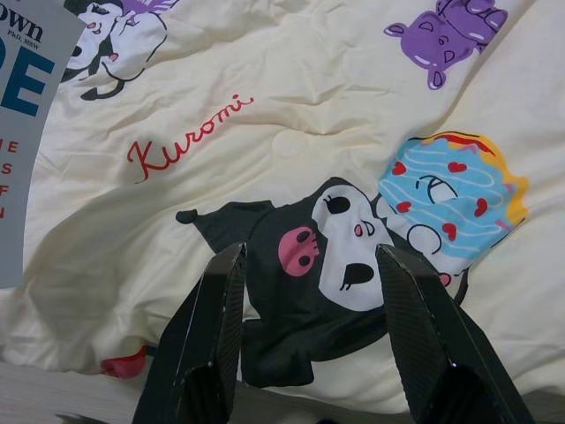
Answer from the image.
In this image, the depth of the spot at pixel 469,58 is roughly 0.354 m.
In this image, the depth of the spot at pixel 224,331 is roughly 0.077 m.
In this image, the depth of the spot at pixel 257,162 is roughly 0.340 m.
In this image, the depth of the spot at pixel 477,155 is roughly 0.307 m.
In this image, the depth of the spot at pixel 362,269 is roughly 0.274 m.
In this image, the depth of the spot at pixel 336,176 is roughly 0.314 m.
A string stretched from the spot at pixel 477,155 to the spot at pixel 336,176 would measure 0.120 m.
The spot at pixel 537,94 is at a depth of 0.331 m.
